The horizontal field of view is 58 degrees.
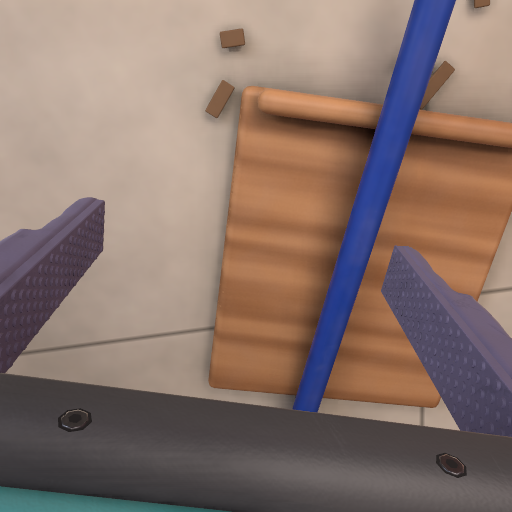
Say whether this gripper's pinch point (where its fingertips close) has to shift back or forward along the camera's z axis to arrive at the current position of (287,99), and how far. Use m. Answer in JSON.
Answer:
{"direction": "forward", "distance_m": 0.203}

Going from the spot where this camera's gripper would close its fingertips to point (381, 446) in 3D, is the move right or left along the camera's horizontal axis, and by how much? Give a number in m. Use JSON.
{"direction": "right", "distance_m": 0.023}

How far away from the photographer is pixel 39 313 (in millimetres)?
143

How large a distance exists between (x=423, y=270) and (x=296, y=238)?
312 millimetres

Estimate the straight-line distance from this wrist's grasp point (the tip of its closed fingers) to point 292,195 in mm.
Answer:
274

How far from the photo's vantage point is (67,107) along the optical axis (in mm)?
449

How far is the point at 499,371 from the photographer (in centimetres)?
12.3

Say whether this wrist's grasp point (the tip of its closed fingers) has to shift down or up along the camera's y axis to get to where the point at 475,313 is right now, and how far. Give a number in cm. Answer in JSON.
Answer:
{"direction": "down", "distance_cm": 2.3}

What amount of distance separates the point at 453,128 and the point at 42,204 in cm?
41.8

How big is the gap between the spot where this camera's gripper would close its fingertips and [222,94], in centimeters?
27.7

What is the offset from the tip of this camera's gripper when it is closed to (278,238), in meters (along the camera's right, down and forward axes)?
(0.027, -0.015, 0.284)

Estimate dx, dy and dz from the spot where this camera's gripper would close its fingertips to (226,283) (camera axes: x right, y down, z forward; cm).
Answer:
(-3.0, 3.4, 30.4)

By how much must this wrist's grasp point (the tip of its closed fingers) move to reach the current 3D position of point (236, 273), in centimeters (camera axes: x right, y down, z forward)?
(-1.8, 2.3, 29.9)

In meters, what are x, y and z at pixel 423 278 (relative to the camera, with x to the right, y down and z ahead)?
(0.064, 0.009, 0.176)

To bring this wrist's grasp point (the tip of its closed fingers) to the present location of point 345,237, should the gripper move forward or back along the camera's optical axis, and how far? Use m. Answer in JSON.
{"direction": "forward", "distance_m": 0.248}

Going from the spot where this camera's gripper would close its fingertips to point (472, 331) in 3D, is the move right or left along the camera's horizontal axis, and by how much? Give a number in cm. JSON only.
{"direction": "right", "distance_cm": 7.0}

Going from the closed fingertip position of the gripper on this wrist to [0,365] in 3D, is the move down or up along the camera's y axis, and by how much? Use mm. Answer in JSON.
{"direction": "down", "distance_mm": 32}

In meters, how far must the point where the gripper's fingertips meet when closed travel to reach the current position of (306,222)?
0.284

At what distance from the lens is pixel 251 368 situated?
22.08 inches

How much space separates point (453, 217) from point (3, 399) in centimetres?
48.8
